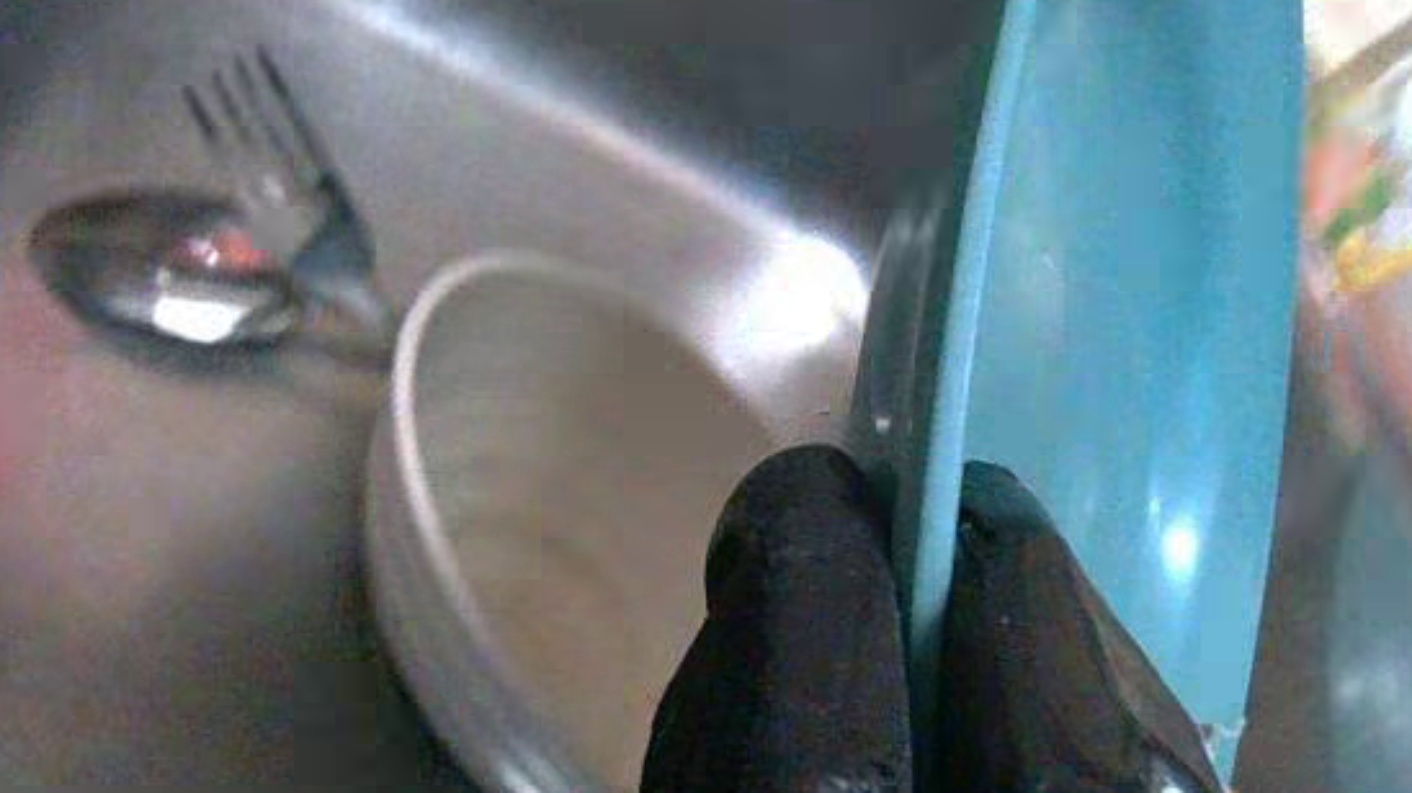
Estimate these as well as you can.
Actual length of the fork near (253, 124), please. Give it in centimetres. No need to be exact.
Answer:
At full length, the fork near (253, 124) measures close to 7 centimeters.
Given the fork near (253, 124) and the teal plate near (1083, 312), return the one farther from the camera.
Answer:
Seen from the camera, of the fork near (253, 124) and the teal plate near (1083, 312) the further one is the fork.
